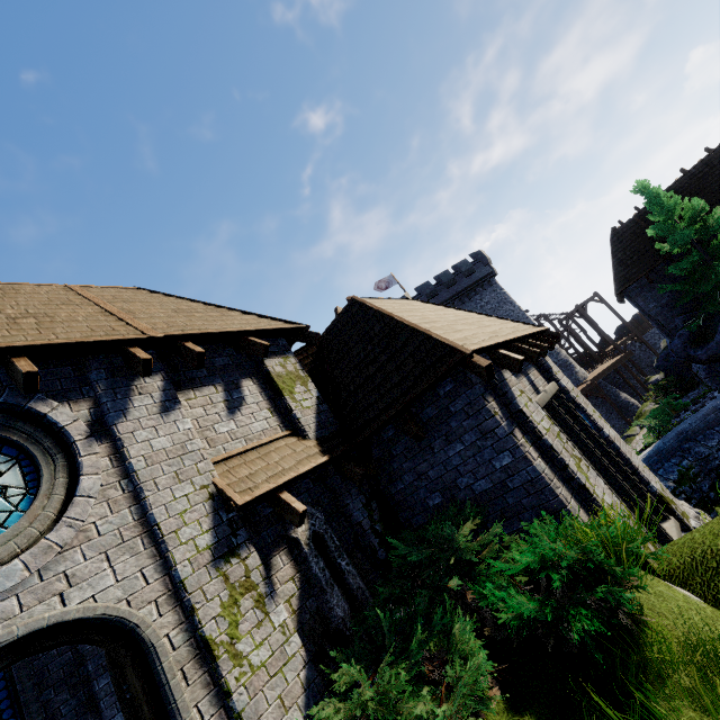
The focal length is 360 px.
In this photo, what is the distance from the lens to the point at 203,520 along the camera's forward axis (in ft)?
15.9

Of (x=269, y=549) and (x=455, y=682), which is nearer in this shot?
(x=455, y=682)

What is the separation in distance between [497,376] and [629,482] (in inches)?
187

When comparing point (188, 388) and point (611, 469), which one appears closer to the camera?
point (188, 388)

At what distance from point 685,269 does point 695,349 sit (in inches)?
153

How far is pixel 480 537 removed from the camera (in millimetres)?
4902

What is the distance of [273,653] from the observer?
4.40 meters

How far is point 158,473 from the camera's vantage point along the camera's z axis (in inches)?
192

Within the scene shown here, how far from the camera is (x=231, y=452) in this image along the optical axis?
19.4 ft

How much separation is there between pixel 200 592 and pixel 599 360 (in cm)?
4457

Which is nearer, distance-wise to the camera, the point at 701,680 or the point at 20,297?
the point at 701,680

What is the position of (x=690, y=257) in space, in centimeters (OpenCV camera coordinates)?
(1574, -491, 1716)

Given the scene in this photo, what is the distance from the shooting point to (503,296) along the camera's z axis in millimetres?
38281

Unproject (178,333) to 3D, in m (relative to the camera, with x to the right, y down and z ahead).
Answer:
(-3.06, -0.45, 6.07)

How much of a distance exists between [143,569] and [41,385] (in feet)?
9.09

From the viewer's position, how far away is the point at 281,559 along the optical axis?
211 inches

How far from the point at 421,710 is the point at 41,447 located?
516 cm

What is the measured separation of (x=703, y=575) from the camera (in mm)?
4953

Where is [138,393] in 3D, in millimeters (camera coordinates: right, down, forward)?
(-3320, 498, 5406)

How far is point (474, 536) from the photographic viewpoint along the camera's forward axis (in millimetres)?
6355

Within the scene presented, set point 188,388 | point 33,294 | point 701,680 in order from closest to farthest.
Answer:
point 701,680
point 188,388
point 33,294

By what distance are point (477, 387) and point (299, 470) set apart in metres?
3.28

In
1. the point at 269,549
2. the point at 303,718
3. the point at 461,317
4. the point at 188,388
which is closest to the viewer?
the point at 303,718
